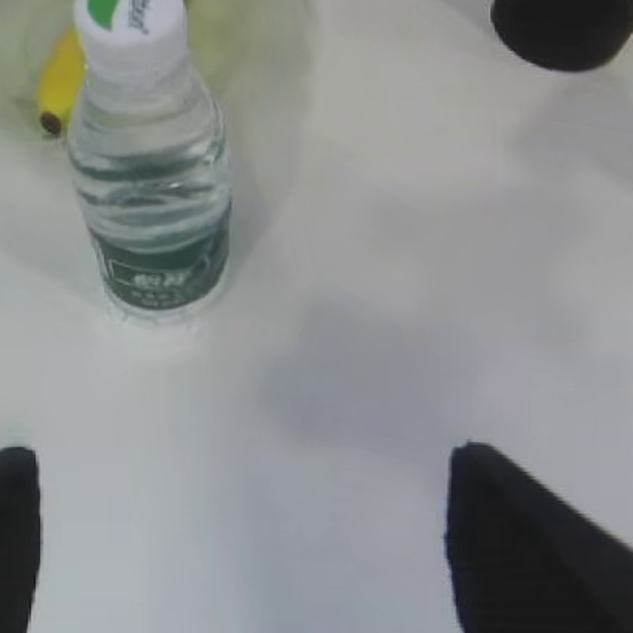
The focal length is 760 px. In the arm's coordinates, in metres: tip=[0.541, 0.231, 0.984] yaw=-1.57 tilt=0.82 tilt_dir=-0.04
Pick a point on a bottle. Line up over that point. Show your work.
Bottle: at (148, 152)
Going straight down, the gripper lands at: (211, 603)
Offset right in the picture: about -0.028 m
Offset up in the picture: about 0.130 m
Picture right, in the arm's axes = (cos(yaw), sin(yaw)) = (cos(-1.57), sin(-1.57)) = (0.001, -1.000)
Picture up, in the arm's axes = (-sin(yaw), cos(yaw)) = (1.000, 0.001)
Move = offset right * picture right + offset up * picture up = -0.028 * (0.001, -1.000) + 0.130 * (1.000, 0.001) = (0.130, 0.028) m
Goal = tip + move = (0.541, 0.231) + (0.130, 0.028) = (0.671, 0.259) m
Length of the move = sqrt(0.130^2 + 0.028^2) = 0.133 m
Lined up before moving (within 0.02 m)? 0.133 >= 0.02, so no
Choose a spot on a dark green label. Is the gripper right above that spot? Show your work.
Dark green label: at (172, 280)
Going straight down, the gripper lands at: (211, 603)
Offset right in the picture: about -0.021 m
Offset up in the picture: about 0.120 m
Picture right, in the arm's axes = (cos(yaw), sin(yaw)) = (cos(-1.57), sin(-1.57)) = (0.001, -1.000)
Picture up, in the arm's axes = (-sin(yaw), cos(yaw)) = (1.000, 0.001)
Move = offset right * picture right + offset up * picture up = -0.021 * (0.001, -1.000) + 0.120 * (1.000, 0.001) = (0.120, 0.021) m
Goal = tip + move = (0.541, 0.231) + (0.120, 0.021) = (0.661, 0.252) m
Length of the move = sqrt(0.120^2 + 0.021^2) = 0.122 m
Lined up (within 0.02 m)? 0.122 >= 0.02, so no
